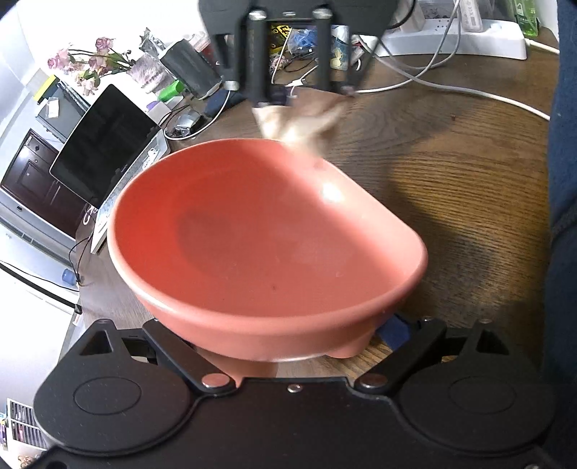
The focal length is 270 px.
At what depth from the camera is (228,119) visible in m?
0.441

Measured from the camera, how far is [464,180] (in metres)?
0.165

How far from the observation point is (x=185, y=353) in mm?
73

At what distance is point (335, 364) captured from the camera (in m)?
0.157

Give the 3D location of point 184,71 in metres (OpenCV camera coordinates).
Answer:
(-0.267, -0.404, 0.528)

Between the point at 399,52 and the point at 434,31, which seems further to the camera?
the point at 399,52

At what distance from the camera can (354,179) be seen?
0.221 metres

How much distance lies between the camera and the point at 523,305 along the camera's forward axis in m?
0.110

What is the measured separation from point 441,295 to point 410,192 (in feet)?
0.266

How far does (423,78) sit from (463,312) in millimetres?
247

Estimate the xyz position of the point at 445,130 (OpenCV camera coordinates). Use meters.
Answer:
(0.128, -0.091, 0.192)

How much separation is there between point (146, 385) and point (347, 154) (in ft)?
0.770

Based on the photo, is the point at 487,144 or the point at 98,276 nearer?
the point at 487,144

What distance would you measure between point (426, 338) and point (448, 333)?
1.6 centimetres

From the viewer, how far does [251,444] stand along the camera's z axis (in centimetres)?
4.3

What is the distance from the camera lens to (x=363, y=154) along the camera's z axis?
0.753 ft

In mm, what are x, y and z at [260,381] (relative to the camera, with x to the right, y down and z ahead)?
(-9, 38, 64)

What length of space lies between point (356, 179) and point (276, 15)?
0.476ft

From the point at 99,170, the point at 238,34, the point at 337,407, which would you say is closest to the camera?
the point at 337,407

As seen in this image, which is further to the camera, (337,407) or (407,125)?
(407,125)

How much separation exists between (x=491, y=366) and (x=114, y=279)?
526 mm

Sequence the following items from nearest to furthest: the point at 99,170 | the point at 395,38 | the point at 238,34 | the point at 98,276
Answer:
the point at 238,34
the point at 395,38
the point at 98,276
the point at 99,170

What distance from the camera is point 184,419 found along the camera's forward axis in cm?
4.7
